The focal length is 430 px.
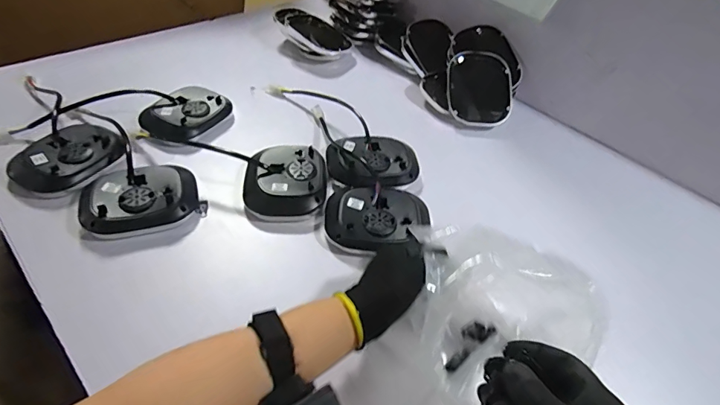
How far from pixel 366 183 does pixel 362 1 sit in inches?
19.86

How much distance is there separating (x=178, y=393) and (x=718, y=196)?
871mm

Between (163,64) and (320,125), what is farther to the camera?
(163,64)

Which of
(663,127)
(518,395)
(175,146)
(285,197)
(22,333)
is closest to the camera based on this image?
(518,395)

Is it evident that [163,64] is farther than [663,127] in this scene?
Yes

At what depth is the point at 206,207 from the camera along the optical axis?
23.23 inches

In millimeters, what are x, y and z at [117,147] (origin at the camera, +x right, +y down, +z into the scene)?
(-353, -80, 632)

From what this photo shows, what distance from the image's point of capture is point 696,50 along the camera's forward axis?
0.647 m

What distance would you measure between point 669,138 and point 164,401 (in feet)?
2.751

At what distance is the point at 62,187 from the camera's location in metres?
0.575

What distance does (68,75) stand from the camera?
85.8 cm

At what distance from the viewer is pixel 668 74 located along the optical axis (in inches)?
27.00

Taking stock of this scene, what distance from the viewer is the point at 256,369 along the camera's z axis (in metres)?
0.348

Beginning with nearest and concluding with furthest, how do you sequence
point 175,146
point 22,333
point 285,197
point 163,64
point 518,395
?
1. point 518,395
2. point 285,197
3. point 175,146
4. point 163,64
5. point 22,333

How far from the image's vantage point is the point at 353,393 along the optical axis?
1.441ft

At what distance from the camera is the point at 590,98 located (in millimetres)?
766

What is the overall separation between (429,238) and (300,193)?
7.42 inches

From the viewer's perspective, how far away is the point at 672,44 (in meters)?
0.654

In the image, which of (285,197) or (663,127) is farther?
(663,127)

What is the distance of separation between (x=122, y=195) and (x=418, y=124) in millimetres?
518

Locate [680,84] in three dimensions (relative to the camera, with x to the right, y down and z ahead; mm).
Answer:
(507, -187, 687)

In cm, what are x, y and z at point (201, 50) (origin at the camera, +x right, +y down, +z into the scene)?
(-34.7, -33.3, 95.3)

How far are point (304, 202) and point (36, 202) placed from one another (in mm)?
355
